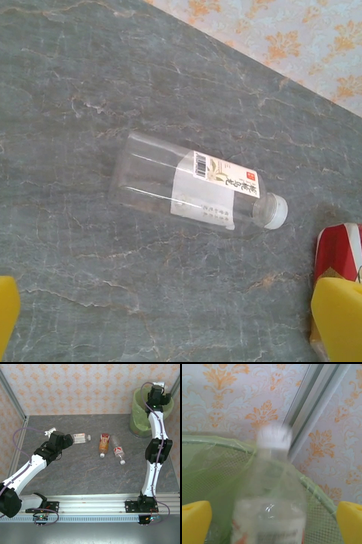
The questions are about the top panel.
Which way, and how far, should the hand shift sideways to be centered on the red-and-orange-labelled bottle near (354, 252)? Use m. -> right: 0.206 m
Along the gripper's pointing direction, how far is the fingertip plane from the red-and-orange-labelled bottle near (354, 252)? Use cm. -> around 18.9 cm
